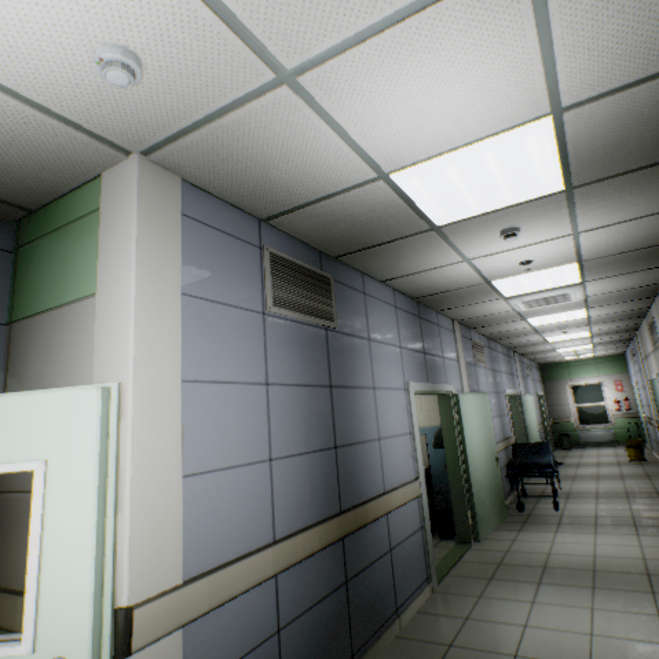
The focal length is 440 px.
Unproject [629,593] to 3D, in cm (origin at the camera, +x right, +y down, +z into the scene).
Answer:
(284, 249, 411)

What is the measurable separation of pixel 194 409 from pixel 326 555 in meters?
1.60

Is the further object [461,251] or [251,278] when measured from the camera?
[461,251]

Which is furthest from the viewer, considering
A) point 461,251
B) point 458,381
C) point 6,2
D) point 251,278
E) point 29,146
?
point 458,381

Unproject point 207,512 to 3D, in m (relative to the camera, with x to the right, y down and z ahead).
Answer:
(-0.64, 0.97, 2.40)

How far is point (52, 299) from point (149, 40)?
1.63 metres

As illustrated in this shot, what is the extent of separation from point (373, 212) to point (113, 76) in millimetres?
1890

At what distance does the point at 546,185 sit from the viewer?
9.75ft

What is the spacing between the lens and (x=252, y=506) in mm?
2689

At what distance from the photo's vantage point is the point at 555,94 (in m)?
2.10

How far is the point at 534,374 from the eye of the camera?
15666 millimetres

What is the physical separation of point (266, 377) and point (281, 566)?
1149mm

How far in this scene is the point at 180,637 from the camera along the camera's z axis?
212cm

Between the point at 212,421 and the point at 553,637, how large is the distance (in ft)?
10.7

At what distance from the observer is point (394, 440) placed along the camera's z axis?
4538 millimetres

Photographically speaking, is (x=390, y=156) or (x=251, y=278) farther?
(x=251, y=278)

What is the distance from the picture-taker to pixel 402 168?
2.67 m

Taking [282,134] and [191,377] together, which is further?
[191,377]

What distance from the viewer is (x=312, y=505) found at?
3.19m

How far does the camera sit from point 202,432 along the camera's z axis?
2.47 meters

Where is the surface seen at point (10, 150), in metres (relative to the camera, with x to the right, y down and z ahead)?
(-1.60, -0.90, 2.26)

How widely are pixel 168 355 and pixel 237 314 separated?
2.08 feet

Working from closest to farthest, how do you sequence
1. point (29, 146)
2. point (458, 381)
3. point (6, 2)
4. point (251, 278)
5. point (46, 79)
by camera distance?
point (6, 2)
point (46, 79)
point (29, 146)
point (251, 278)
point (458, 381)
